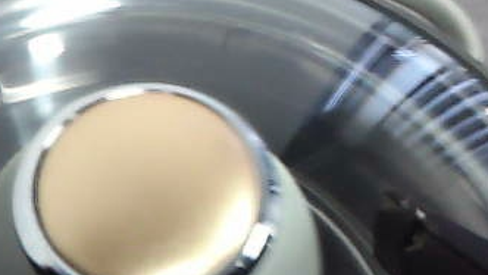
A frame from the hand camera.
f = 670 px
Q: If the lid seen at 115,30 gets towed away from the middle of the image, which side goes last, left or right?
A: Right
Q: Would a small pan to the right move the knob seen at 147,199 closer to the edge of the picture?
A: Yes
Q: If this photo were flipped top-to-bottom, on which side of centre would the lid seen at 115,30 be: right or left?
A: Left
